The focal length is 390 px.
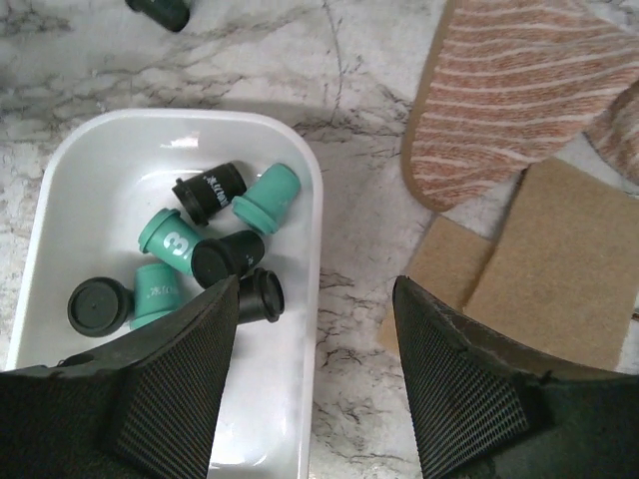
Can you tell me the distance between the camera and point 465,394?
7.8 centimetres

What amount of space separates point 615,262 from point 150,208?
1.083ft

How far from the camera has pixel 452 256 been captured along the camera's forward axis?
27.2 centimetres

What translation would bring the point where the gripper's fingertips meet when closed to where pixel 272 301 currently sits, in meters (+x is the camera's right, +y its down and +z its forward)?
(-0.025, 0.020, 0.097)

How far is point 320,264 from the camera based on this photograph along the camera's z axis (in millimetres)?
281

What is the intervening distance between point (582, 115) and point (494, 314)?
0.134m

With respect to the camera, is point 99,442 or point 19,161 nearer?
point 99,442

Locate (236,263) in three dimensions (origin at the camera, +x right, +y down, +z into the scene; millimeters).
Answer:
(-51, 13, 235)

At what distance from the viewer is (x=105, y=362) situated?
7.3 centimetres

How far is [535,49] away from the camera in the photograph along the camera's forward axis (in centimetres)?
26.1

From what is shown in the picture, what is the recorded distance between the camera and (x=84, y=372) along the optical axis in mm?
64

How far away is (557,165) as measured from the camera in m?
0.283

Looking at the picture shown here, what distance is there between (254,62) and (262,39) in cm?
2.2

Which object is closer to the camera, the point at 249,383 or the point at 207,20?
the point at 249,383

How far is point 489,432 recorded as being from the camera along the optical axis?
0.068m

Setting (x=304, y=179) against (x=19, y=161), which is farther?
(x=19, y=161)

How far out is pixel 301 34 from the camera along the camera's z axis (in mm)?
315

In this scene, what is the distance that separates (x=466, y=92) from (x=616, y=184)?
0.432 feet

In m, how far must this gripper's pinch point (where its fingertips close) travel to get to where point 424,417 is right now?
0.062

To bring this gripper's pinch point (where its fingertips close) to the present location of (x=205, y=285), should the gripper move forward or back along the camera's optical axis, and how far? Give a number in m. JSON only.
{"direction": "forward", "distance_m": 0.096}

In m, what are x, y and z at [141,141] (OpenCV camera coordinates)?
(-0.118, -0.066, 0.254)

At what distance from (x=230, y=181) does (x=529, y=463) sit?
0.777 ft

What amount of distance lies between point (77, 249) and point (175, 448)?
20.8 cm

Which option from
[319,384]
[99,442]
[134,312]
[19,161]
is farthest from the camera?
[19,161]

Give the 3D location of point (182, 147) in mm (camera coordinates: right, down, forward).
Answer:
(-95, -64, 266)

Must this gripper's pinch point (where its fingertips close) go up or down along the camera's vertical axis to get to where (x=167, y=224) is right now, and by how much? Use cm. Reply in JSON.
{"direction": "up", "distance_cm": 2.9}

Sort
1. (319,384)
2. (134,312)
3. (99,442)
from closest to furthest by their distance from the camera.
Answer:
1. (99,442)
2. (134,312)
3. (319,384)
